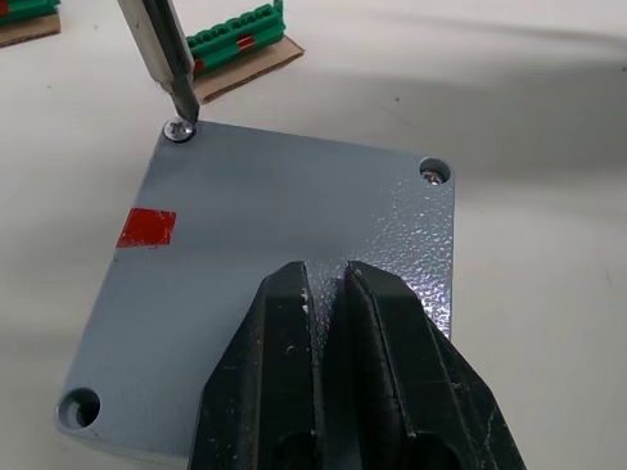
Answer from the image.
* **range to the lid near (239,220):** 4.2 inches
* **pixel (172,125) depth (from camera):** 4.5 inches
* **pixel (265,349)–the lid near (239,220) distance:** 1.7 inches
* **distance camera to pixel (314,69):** 8.3 inches
